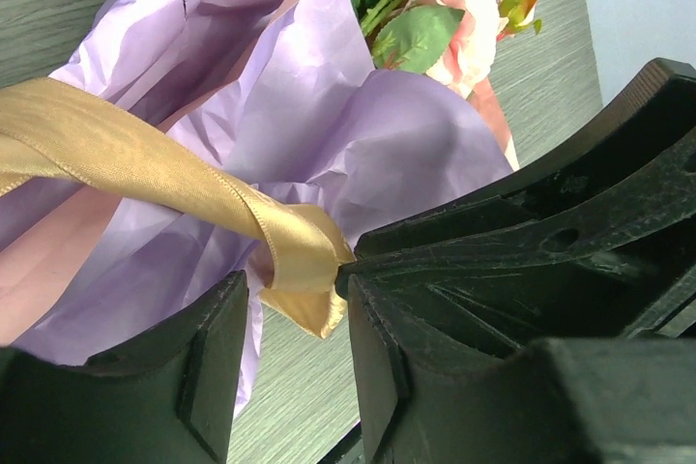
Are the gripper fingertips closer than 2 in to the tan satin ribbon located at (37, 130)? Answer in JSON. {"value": false}
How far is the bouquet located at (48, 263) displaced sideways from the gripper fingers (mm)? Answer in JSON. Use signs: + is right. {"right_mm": -69}
